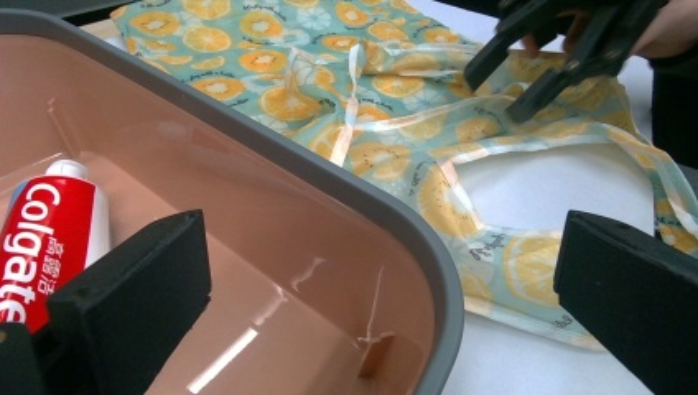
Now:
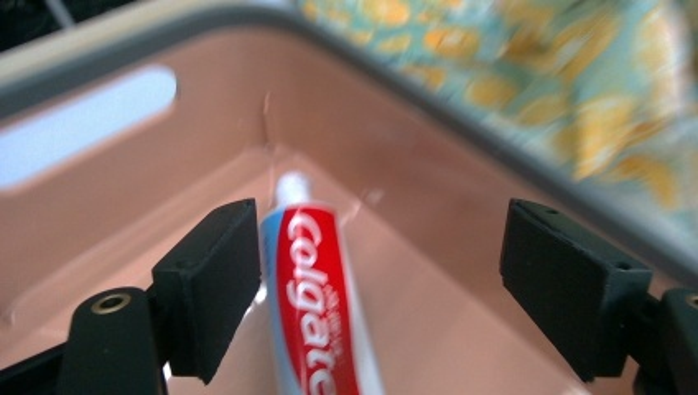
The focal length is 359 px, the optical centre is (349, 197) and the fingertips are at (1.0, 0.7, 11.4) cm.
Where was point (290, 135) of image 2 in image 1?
[91, 141]
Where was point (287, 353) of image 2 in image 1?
out of view
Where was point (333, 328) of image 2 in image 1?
[45, 271]
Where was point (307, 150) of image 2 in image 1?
[109, 154]
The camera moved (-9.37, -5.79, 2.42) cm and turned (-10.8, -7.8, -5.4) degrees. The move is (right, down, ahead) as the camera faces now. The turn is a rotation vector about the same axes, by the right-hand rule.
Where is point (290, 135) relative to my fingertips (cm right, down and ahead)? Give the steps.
Match in image 1: (91, 141)
Lens distortion: small
With the camera's turn undone = (91, 141) rotated by (10.8, 7.8, 5.4) degrees = (157, 55)
Parallax in x = 157 − 290 = -133 px
Pixels from centre = 157 − 349 = -192 px
Depth = (focal length × move right − pixels from centre × move ahead) ÷ parallax = (359 × (-9.37) − (-192) × 2.42) ÷ (-133) = (-3363.83 − (-464.64)) ÷ (-133) = -2899.19 ÷ (-133) = 21.8 cm
Right of the camera = (x − centre x) × depth ÷ focal length = (290 − 349) × 21.8 ÷ 359 = -3.6 cm
Down from the camera = (y − centre y) × depth ÷ focal length = (135 − 197) × 21.8 ÷ 359 = -3.8 cm
From the fingertips = (right, down, depth) − fingertips = (-3.6, -3.8, 21.8) − (1.0, 0.7, 11.4) = (-4.6, -4.5, 10.4) cm
Between the fingers? no
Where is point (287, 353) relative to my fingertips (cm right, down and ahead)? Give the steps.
Match in image 1: out of view, so can't triangulate
Depth ≈ 12.4 cm
Right of the camera = (x − centre x) × depth ÷ focal length = (287 − 349) × 12.4 ÷ 359 = -2.1 cm
Down from the camera = (y − centre y) × depth ÷ focal length = (353 − 197) × 12.4 ÷ 359 = 5.4 cm
From the fingertips = (right, down, depth) − fingertips = (-2.1, 5.4, 12.4) − (1.0, 0.7, 11.4) = (-3.1, 4.7, 1.0) cm
Between the fingers? no
